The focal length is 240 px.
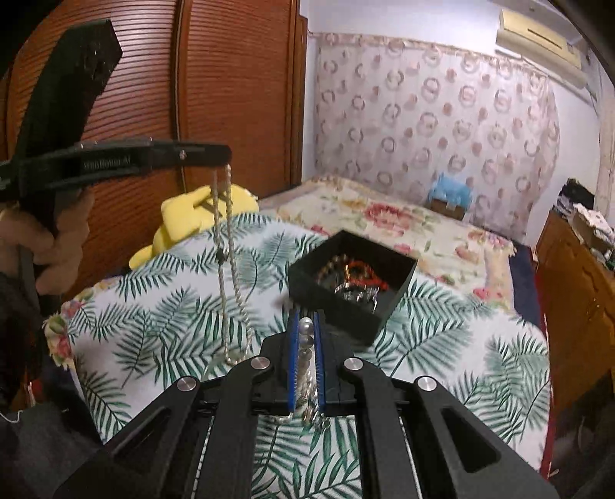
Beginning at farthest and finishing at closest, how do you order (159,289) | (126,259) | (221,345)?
(126,259), (159,289), (221,345)

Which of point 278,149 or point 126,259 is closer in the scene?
point 126,259

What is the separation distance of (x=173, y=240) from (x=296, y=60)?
4.064 feet

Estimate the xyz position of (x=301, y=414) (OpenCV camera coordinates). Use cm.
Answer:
(-0.4, 15.0, 19.2)

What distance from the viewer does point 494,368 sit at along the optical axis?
20.9 cm

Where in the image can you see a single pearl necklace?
[227,269]

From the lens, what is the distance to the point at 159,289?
321mm

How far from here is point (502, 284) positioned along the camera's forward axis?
75.7cm

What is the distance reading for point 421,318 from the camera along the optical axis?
0.289 m

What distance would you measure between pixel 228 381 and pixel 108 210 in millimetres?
915

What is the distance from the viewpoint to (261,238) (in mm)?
442

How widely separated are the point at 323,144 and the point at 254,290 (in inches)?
85.82

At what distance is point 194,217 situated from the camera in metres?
0.653

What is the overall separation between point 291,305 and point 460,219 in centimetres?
180.2

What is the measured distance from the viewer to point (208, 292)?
32.3 centimetres

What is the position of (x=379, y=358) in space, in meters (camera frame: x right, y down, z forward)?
(0.084, 0.113, 0.243)

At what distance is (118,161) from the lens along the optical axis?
3.15 inches

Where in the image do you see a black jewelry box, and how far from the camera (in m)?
(352, 286), 0.314 m

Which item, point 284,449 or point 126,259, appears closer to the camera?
point 284,449
